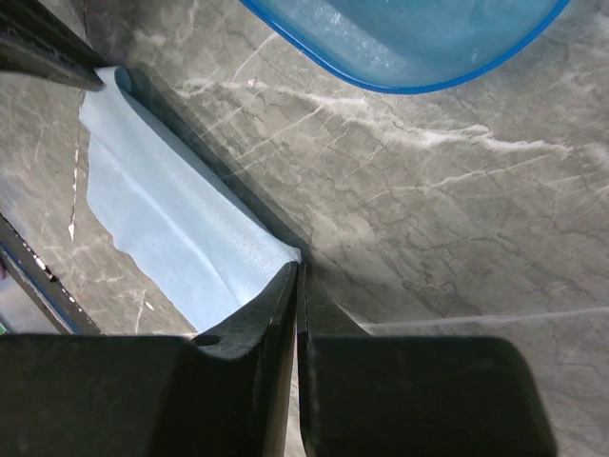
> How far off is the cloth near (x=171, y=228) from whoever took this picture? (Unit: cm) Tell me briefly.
Approximately 19.3 centimeters.
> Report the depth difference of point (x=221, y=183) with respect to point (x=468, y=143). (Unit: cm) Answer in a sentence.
The gap is 6.1 centimeters.
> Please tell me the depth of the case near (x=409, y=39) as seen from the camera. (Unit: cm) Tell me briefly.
About 9.1 centimeters from the camera.
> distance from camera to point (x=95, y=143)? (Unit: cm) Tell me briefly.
Somewhere near 19.4 centimeters.
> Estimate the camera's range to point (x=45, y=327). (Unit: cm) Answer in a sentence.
The depth is 48.2 centimeters.
